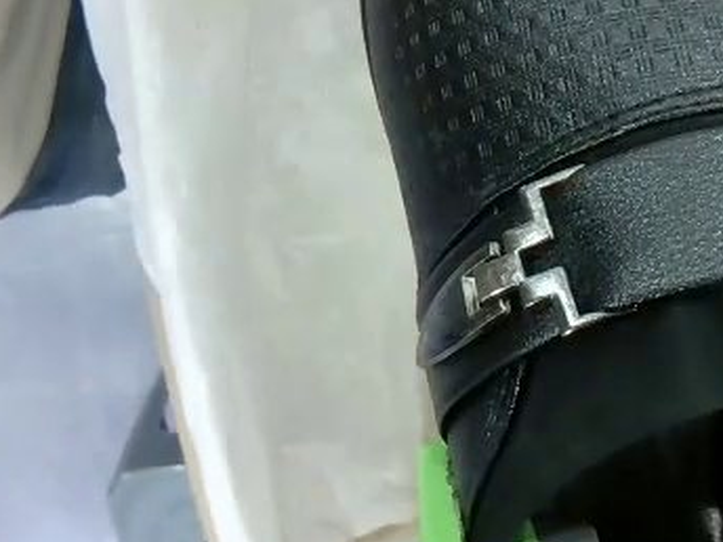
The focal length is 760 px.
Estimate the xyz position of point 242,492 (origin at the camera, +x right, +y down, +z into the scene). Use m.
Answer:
(-0.041, 0.076, 0.255)

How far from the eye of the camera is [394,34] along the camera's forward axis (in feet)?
0.43

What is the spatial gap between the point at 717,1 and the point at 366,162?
0.757 feet

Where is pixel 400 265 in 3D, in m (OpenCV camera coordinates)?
(0.017, -0.002, 0.331)

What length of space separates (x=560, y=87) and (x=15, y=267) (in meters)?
1.36

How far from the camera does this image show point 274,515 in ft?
0.89

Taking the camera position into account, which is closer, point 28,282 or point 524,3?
point 524,3

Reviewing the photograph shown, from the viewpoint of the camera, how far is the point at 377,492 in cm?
29.5

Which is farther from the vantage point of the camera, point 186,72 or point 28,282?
point 28,282

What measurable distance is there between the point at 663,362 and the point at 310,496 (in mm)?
213

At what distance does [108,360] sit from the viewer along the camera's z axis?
1.33m

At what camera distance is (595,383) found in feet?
0.33

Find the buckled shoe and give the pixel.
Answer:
[623, 40]

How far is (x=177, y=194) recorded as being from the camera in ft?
0.77

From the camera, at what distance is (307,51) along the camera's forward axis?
0.31 m

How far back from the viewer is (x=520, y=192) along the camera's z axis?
0.361 feet

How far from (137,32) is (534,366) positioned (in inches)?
6.74

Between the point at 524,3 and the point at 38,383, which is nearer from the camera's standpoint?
the point at 524,3
